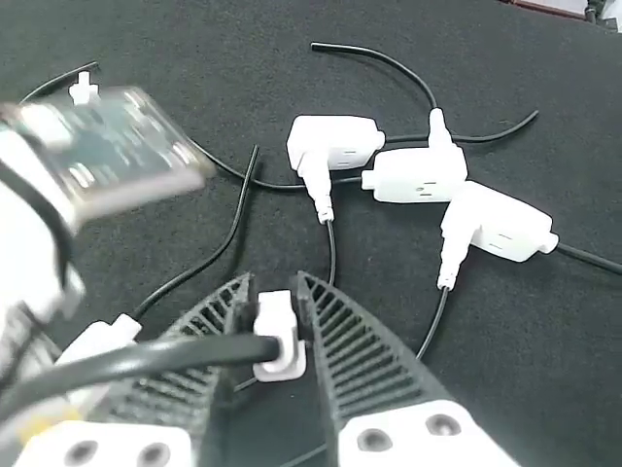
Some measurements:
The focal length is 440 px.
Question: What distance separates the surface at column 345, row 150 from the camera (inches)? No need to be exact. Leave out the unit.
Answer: 10

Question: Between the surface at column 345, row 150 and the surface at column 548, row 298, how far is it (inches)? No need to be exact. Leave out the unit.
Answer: 5

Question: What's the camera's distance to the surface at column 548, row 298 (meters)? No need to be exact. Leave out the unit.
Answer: 0.23

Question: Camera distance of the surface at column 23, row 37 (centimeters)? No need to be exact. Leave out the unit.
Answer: 32

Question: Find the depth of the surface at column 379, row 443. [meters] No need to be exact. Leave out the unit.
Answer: 0.08

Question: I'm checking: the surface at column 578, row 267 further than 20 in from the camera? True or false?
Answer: False.

